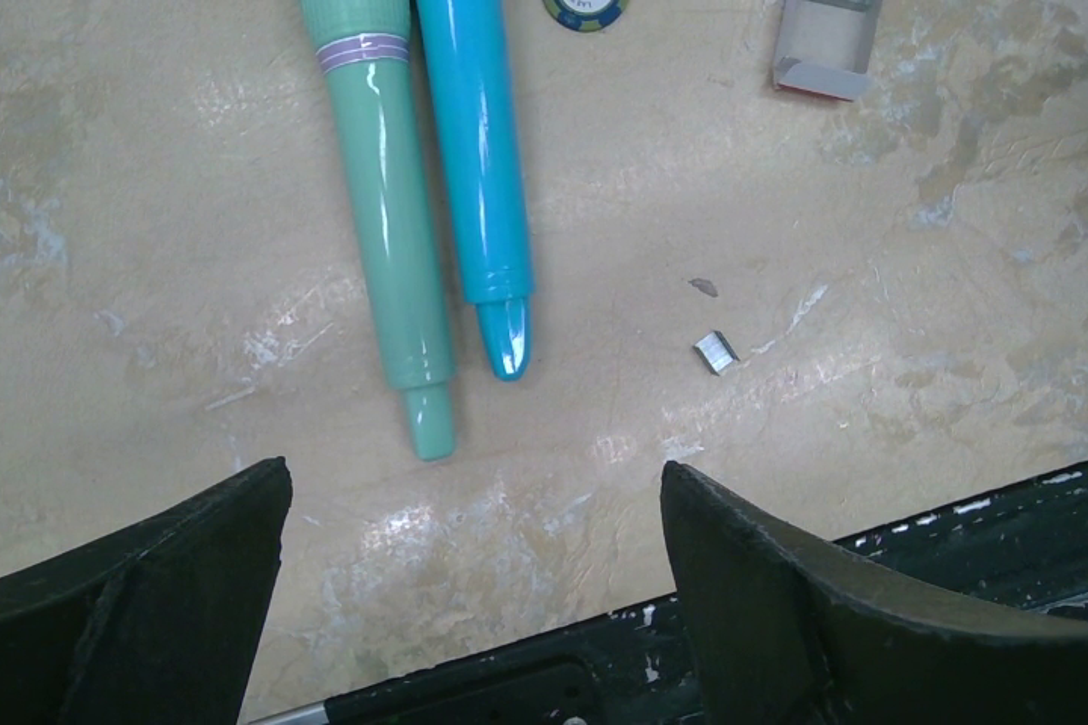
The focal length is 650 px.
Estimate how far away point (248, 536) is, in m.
0.121
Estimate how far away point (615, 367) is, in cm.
30.6
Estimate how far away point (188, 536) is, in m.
0.098
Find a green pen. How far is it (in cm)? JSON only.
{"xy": [374, 106], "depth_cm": 25.3}
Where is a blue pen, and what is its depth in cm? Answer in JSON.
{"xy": [475, 101], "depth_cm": 25.6}
